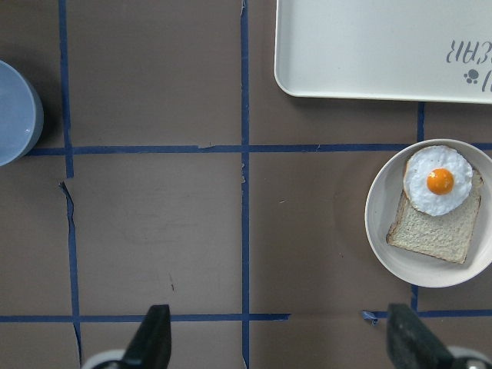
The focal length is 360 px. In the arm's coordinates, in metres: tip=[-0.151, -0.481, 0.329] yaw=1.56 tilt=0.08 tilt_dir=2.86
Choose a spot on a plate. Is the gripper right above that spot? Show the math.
Plate: at (380, 204)
Spot straight below the gripper: (254, 218)
Error right in the picture ≈ 0.173 m
Error up in the picture ≈ 0.017 m
Picture right, in the arm's axes = (cos(yaw), sin(yaw)) = (cos(1.56), sin(1.56)) = (0.011, 1.000)
Picture up, in the arm's axes = (-sin(yaw), cos(yaw)) = (-1.000, 0.011)
Move = error right · picture right + error up · picture up = 0.173 · (0.011, 1.000) + 0.017 · (-1.000, 0.011) = (-0.015, 0.173) m
Goal = tip + move = (-0.151, -0.481) + (-0.015, 0.173) = (-0.166, -0.308) m
Distance to move = √((-0.015)² + 0.173²) = 0.174 m
Lined up (within 0.02 m)? 0.174 ≥ 0.02, so no
